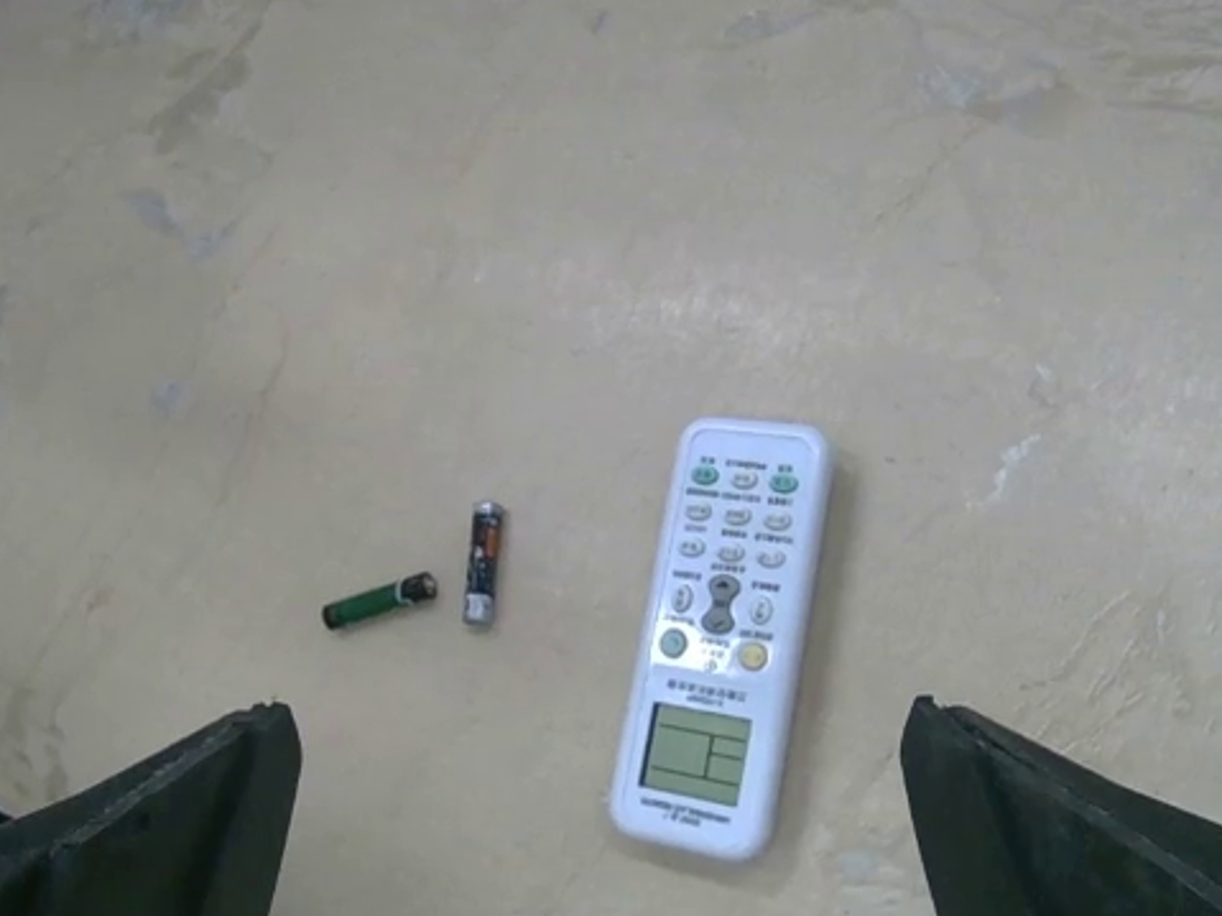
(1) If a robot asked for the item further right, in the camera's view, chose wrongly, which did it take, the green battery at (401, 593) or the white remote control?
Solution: the green battery
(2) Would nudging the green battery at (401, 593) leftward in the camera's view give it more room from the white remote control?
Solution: yes
